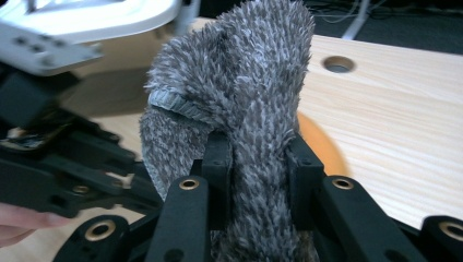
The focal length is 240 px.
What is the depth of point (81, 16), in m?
0.255
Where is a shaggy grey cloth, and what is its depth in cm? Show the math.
Location: (246, 82)
Edge pixels: (141, 134), (297, 130)
Size in the image = sqrt((297 - 141)^2 + (134 - 130)^2) = 156 px
Physical size ≈ 6.3 cm
Distance from the camera = focal length * physical size / size in the image = 240 * 6.3 / 156 = 9.7 cm
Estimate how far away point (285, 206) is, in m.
0.079
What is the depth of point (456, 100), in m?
0.300
